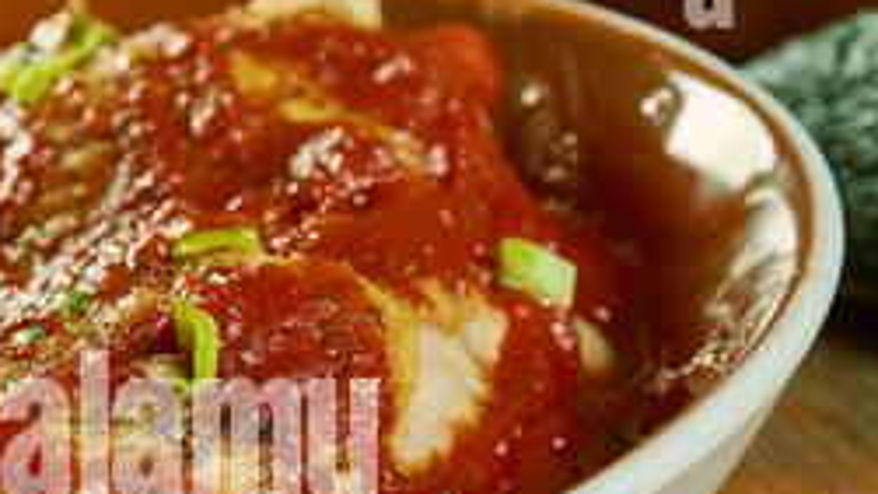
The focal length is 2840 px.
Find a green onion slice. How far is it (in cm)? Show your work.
Location: (54, 64)
Edges: (5, 92), (106, 26)
Span in pixels = √((106 - 5)² + (92 - 26)²) = 121 px
Real span ≈ 1.7 cm
Depth = focal length · real span / span in pixels = 2840 · 1.7 / 121 = 39.9 cm
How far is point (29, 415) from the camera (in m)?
0.336
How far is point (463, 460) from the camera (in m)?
0.358
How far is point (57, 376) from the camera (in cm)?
34.0
